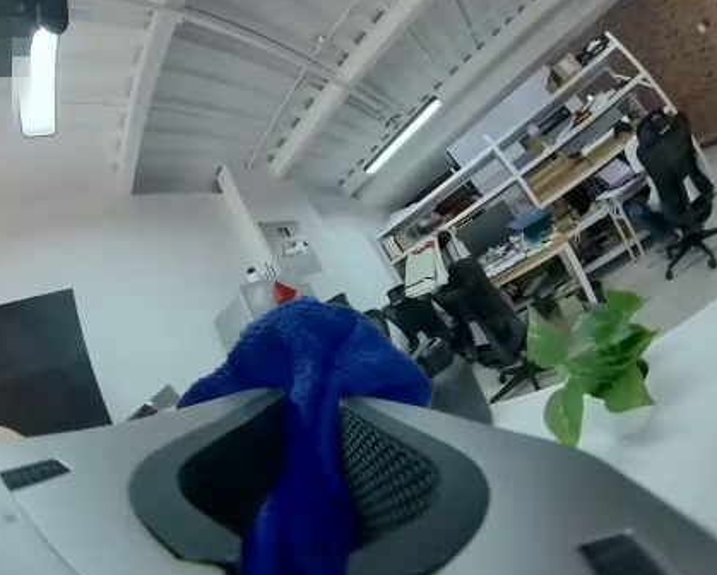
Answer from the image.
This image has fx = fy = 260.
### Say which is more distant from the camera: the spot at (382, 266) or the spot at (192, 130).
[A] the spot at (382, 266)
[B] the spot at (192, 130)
A

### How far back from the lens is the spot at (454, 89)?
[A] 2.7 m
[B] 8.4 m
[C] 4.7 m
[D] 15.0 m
A

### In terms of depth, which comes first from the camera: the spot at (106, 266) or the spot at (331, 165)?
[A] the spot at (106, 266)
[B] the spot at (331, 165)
A

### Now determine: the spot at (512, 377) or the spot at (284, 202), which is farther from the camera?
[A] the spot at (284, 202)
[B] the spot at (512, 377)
A

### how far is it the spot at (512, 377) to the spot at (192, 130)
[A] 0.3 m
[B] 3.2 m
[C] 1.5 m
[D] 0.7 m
B

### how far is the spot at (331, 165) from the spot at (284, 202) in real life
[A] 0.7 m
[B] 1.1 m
B

